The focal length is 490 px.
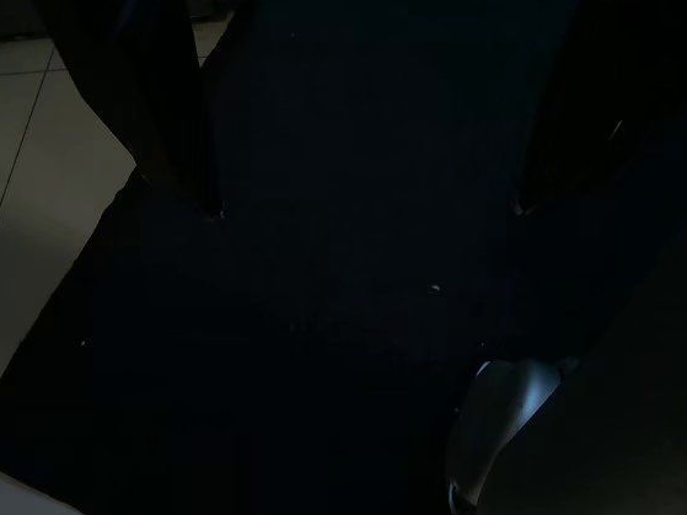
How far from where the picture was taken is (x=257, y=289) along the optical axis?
2.176 feet

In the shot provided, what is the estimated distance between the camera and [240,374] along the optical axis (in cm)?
61.9

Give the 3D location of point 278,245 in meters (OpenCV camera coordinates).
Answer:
(-0.093, -0.017, 0.689)

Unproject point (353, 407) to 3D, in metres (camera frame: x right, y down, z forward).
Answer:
(0.012, 0.183, 0.588)

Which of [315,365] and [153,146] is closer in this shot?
[153,146]

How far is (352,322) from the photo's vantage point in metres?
0.631

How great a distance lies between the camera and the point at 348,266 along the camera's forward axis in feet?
2.179

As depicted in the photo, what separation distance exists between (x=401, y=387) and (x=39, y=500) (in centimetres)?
46.8

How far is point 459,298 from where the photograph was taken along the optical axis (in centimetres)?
63.1

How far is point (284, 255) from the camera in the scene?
681mm

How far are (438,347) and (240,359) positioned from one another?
0.834 feet

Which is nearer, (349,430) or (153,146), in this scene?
(153,146)

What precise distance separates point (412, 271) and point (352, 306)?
0.308ft

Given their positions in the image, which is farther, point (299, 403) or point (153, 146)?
point (299, 403)

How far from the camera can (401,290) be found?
0.643 m

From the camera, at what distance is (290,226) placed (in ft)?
2.292

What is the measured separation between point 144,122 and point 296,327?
1.880 ft

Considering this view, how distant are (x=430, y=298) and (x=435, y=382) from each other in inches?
4.31

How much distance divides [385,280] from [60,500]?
19.64 inches

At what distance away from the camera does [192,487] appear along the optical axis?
57.4cm

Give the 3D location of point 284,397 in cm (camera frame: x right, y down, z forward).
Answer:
(-7.4, 17.5, 60.1)
